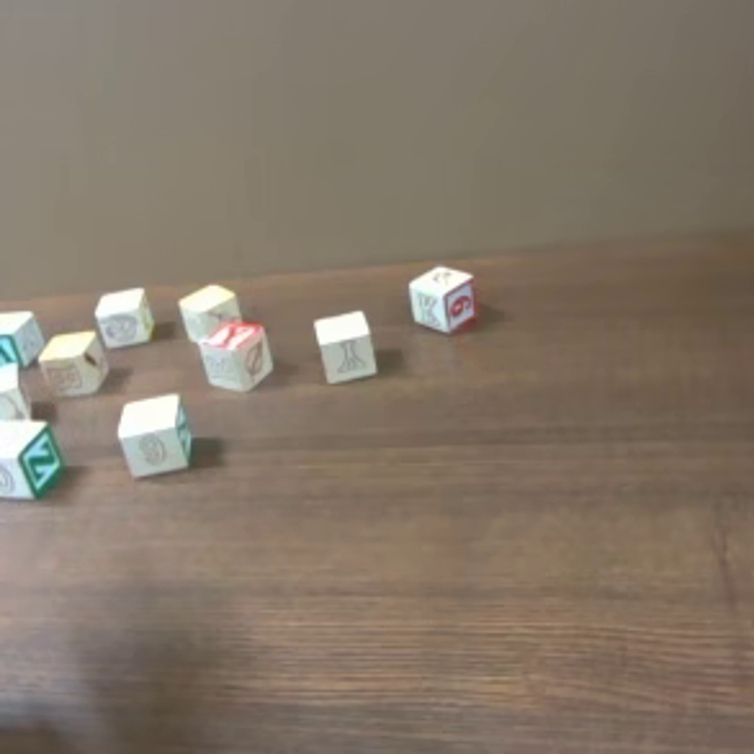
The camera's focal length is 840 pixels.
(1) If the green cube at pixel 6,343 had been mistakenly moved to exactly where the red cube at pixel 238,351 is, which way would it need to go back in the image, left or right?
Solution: left
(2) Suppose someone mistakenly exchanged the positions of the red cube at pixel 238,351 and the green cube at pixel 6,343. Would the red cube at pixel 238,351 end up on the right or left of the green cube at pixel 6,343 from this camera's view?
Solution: left
